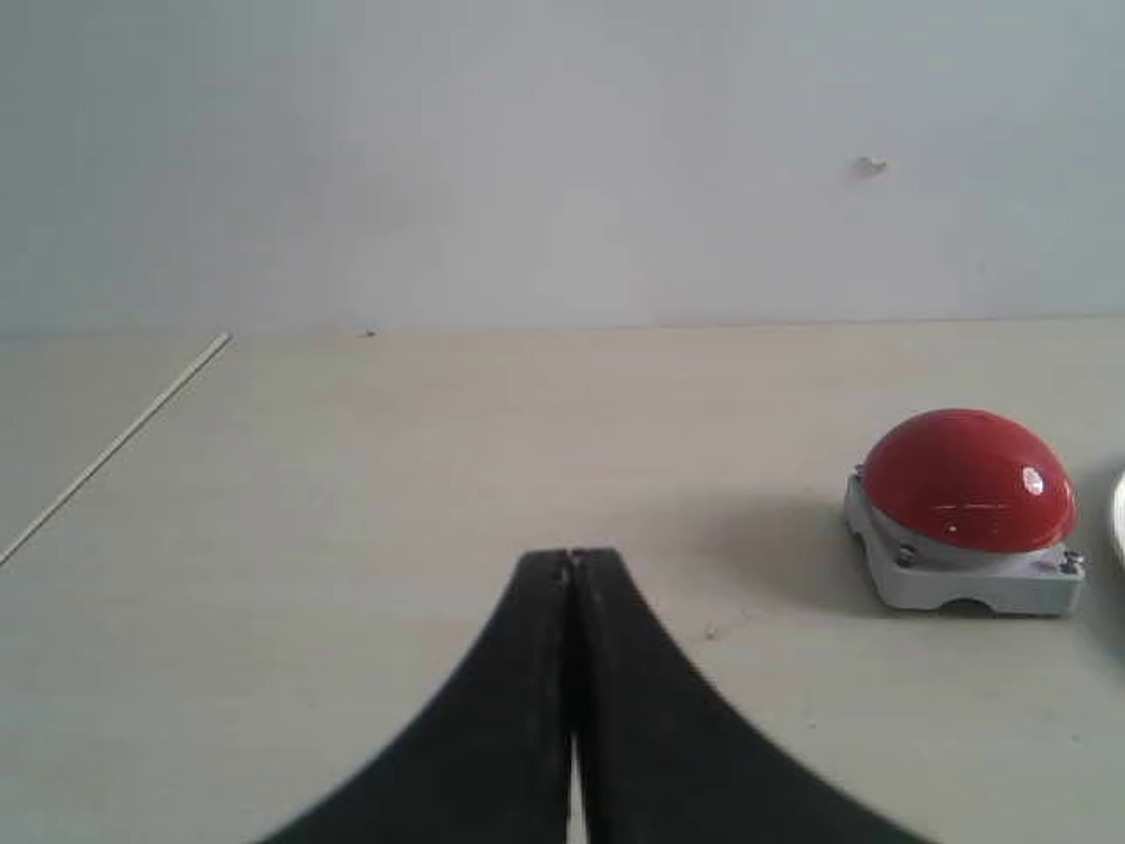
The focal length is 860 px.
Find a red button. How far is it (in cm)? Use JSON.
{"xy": [971, 484], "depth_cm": 38.5}
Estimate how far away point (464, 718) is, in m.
0.076
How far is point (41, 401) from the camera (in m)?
0.651
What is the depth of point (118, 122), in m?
0.648
